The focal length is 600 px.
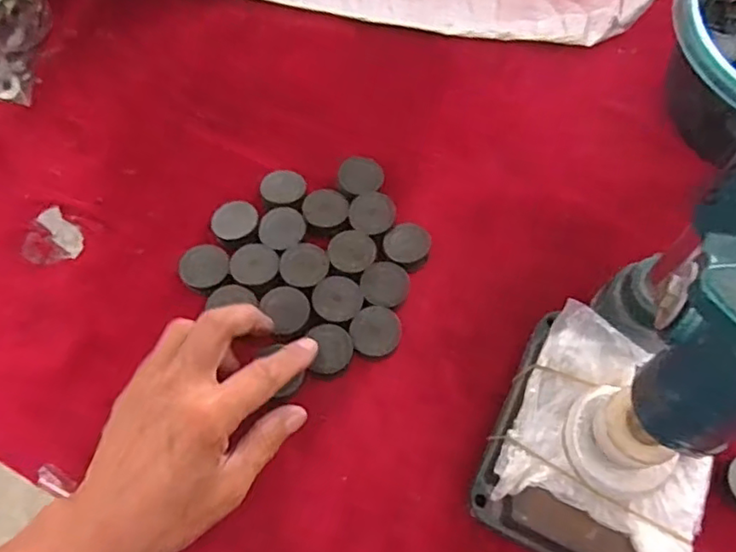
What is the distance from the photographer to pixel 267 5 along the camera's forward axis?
521 millimetres

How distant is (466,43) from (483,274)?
22.2 centimetres

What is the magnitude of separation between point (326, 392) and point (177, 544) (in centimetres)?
12.1

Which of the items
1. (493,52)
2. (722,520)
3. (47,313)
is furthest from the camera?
(493,52)

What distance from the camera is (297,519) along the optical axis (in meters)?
0.35

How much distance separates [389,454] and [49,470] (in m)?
0.20

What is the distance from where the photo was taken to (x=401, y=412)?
0.38 metres

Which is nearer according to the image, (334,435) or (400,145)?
(334,435)

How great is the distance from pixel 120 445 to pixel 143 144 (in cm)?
24.5

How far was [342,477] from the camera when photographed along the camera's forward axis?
36.5 centimetres

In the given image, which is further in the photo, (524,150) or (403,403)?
(524,150)

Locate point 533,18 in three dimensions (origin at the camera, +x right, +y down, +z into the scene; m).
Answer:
(0.143, -0.222, 0.519)

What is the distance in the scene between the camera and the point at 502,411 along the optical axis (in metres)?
0.38

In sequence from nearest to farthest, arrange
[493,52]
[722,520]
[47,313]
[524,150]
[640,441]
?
[640,441]
[722,520]
[47,313]
[524,150]
[493,52]

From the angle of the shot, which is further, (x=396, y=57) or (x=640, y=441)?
(x=396, y=57)

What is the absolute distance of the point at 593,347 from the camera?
14.21 inches

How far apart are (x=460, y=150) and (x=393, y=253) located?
0.382 ft

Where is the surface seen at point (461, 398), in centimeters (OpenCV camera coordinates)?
(5.9, 7.8, 38.4)

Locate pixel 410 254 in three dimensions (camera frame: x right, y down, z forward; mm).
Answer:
(29, -15, 420)

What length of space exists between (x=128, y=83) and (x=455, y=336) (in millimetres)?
332

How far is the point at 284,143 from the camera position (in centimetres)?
47.2

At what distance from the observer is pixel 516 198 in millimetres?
455

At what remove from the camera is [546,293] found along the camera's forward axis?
420 millimetres
